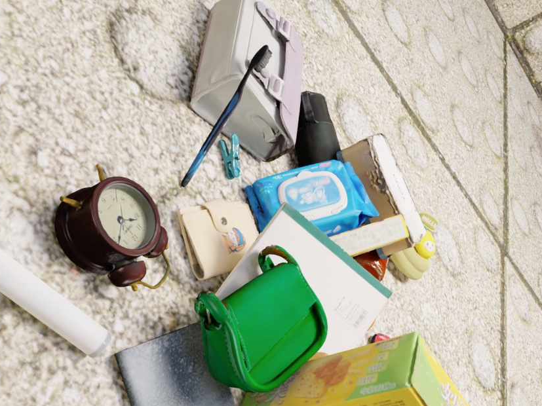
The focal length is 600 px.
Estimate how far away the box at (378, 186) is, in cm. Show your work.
Edges: (360, 140), (406, 248)
Actual size across the line of sight ≈ 16.8 cm
Size in the image = √((406 − 360)² + (248 − 140)²) = 117 px
Depth = focal length × actual size ÷ size in the image = 600 × 16.8 ÷ 117 = 86.2 cm
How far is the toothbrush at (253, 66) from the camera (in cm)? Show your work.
Edges: (268, 48), (180, 183)
Actual size across the line of sight ≈ 18.3 cm
Size in the image = √((268 − 180)² + (183 − 48)²) = 161 px
Depth = focal length × actual size ÷ size in the image = 600 × 18.3 ÷ 161 = 68.2 cm
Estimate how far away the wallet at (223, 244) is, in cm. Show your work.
Edges: (209, 201), (229, 272)
Actual size across the line of sight ≈ 8.5 cm
Size in the image = √((229 − 209)² + (272 − 201)²) = 74 px
Depth = focal length × actual size ÷ size in the image = 600 × 8.5 ÷ 74 = 68.9 cm
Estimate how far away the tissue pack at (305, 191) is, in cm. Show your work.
Edges: (255, 218), (364, 186)
Actual size across the line of sight ≈ 14.4 cm
Size in the image = √((364 − 255)² + (218 − 186)²) = 114 px
Depth = focal length × actual size ÷ size in the image = 600 × 14.4 ÷ 114 = 75.8 cm
